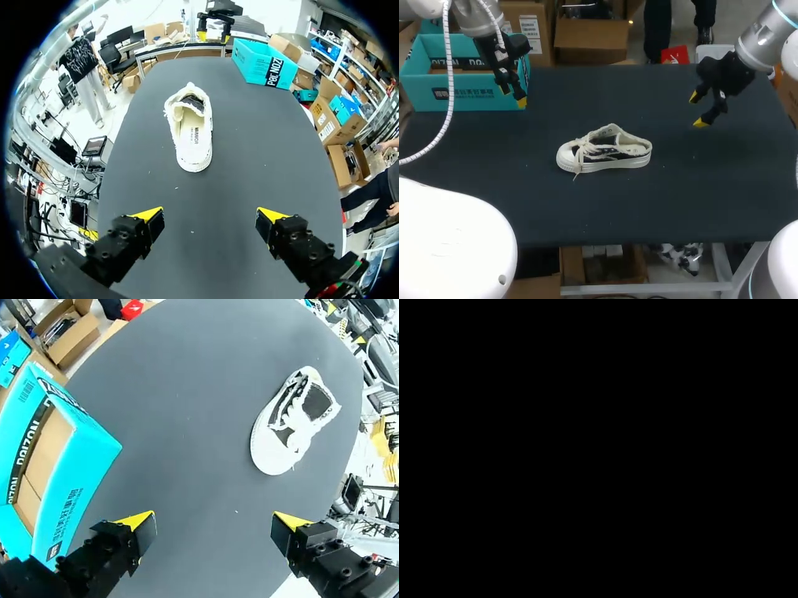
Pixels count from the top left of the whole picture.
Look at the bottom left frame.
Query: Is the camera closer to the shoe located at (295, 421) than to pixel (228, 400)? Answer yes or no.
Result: Yes
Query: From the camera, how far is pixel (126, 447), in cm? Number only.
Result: 27.4
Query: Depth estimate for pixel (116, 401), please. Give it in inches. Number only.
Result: 11.1
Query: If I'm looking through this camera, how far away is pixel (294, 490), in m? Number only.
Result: 0.293
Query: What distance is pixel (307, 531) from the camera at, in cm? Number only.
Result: 6.1
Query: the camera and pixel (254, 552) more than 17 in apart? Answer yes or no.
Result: No
